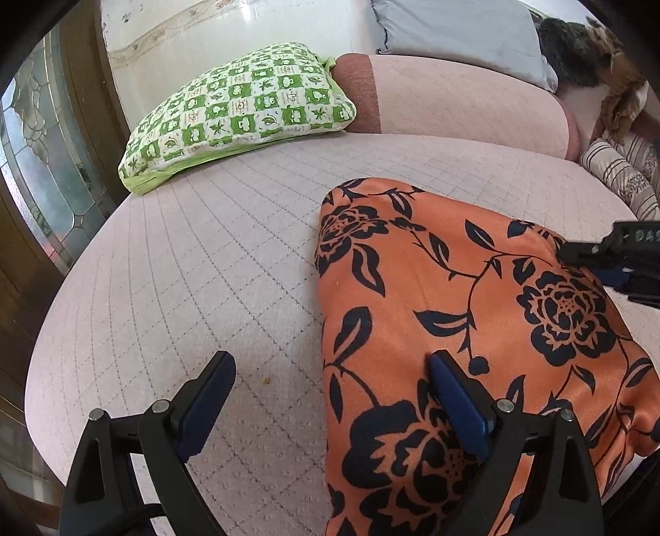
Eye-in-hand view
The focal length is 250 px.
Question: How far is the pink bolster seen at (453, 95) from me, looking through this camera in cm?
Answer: 44.2 cm

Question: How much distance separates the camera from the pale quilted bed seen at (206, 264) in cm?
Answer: 24.4 cm

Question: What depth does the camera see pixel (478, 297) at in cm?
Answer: 12.6 cm

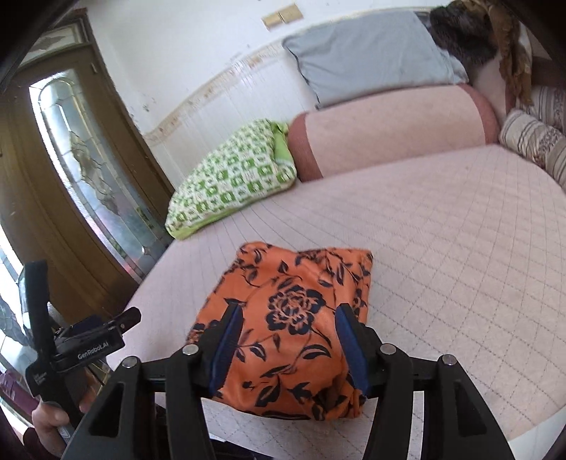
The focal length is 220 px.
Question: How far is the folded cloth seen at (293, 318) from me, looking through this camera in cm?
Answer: 24.4 cm

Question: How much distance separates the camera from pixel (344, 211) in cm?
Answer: 47.5 cm

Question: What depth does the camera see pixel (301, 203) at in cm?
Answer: 60.4 cm

